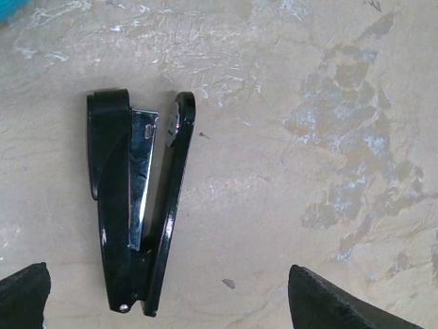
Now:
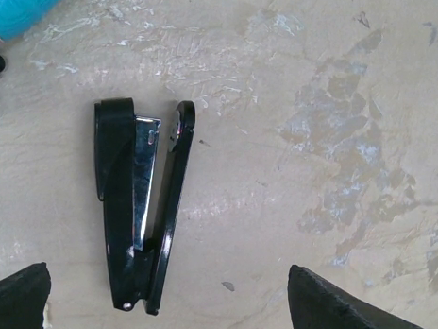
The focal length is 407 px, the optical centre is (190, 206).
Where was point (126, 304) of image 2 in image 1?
[123, 306]
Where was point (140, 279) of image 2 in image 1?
[137, 280]
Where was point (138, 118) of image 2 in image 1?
[134, 111]
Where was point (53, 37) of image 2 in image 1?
[40, 22]
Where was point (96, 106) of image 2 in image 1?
[89, 97]
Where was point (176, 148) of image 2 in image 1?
[174, 143]
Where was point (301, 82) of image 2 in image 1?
[307, 70]
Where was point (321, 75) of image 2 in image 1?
[328, 62]
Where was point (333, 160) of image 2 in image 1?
[339, 152]
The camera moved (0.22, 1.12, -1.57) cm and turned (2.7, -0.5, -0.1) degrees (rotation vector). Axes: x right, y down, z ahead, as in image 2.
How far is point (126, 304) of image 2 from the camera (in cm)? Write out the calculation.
Match in image 1: (123, 306)
Lens distortion: small
Without the rotation = (123, 306) rotated by (-2.7, 0.5, 0.1) degrees = (126, 326)
Disparity in y = 326 − 304 = 22 px
Pixels from centre = 326 − 206 = 120 px
Depth = (focal length × move down − pixels from centre × move ahead) ÷ disparity = (407 × 1.12 − 120 × (-1.57)) ÷ 22 = (455.84 − (-188.4)) ÷ 22 = 644.24 ÷ 22 = 29.3 cm
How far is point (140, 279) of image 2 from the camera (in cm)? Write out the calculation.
Match in image 1: (137, 280)
Lens distortion: small
Without the rotation = (137, 280) rotated by (-2.7, 0.5, 0.1) degrees = (140, 300)
Disparity in y = 300 − 279 = 21 px
Pixels from centre = 300 − 206 = 94 px
Depth = (focal length × move down − pixels from centre × move ahead) ÷ disparity = (407 × 1.12 − 94 × (-1.57)) ÷ 21 = (455.84 − (-147.58)) ÷ 21 = 603.42 ÷ 21 = 28.7 cm
